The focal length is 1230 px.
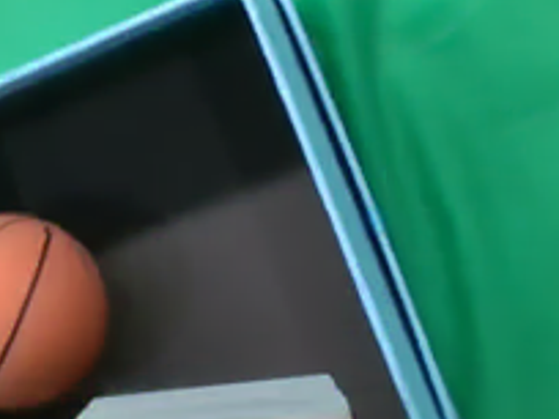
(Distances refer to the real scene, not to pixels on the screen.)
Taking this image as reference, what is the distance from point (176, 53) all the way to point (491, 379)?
0.147 m

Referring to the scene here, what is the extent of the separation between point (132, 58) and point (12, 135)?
48 millimetres

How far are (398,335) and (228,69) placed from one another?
0.105 metres

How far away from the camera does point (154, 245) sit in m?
0.407

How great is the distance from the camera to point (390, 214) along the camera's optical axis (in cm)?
40.0

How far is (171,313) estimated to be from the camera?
16.02 inches

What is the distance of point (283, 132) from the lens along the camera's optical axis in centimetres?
40.0

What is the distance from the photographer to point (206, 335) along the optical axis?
0.406 m

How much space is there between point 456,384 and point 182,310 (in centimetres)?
9.2

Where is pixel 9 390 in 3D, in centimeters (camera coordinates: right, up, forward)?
(-7.9, -5.3, 36.1)

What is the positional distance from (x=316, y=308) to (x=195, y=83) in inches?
3.27

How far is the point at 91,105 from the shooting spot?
16.02 inches

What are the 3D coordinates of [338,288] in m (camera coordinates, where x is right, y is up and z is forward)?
(0.019, -0.026, 0.401)

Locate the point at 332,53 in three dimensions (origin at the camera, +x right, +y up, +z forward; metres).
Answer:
(0.017, 0.050, 0.399)

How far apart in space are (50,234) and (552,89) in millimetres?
163

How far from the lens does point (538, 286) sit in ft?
1.301

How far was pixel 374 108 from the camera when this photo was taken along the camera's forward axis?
0.399 metres

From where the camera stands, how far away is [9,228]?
35.6 centimetres
